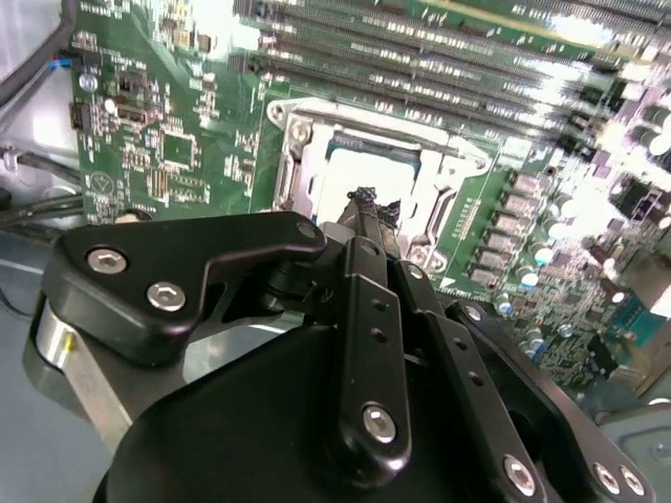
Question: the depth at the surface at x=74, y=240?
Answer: Its depth is about 7.3 cm.

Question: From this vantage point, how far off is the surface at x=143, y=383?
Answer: Approximately 6.8 cm.

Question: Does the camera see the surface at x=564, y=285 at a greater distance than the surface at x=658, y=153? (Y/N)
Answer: Y

